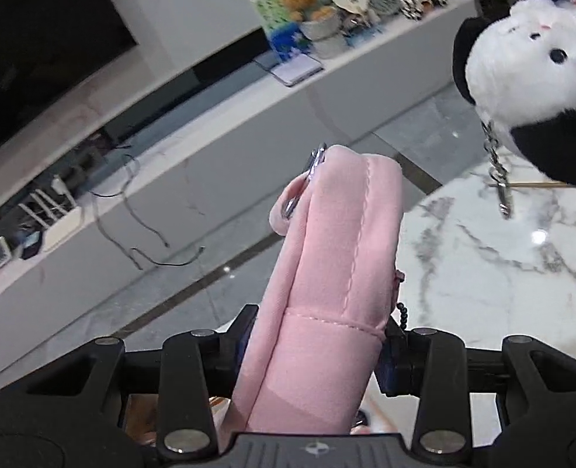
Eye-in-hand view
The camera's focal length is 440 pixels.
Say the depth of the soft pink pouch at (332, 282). Roughly 0.106m
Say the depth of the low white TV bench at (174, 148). Roughly 1.398m
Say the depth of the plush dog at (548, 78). Roughly 0.086m
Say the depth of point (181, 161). Roughly 1.399m
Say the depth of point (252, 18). Roughly 1.452m
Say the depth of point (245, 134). Roughly 1.424m
